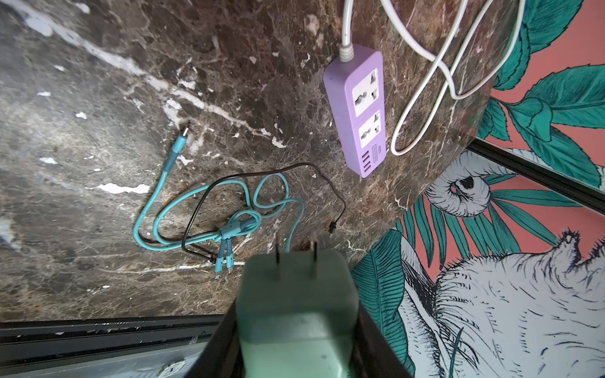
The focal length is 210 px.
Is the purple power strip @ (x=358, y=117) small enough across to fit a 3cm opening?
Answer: no
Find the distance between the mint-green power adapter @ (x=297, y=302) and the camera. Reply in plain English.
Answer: The camera sees the mint-green power adapter @ (x=297, y=302) at a depth of 7cm.
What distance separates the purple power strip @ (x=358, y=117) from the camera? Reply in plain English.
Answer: The purple power strip @ (x=358, y=117) is at a depth of 23cm.
